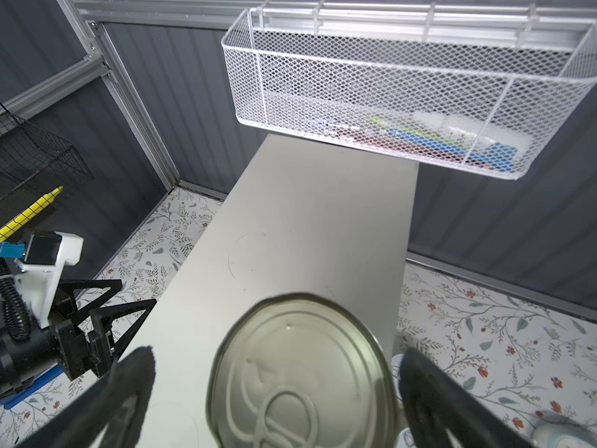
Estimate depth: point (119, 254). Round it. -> About 67 centimeters.
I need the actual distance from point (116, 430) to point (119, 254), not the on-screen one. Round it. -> About 75 centimeters.
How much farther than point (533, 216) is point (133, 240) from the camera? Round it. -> About 21 centimeters.
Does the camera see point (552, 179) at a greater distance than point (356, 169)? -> Yes.
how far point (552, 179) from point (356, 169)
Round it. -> About 34 centimeters.
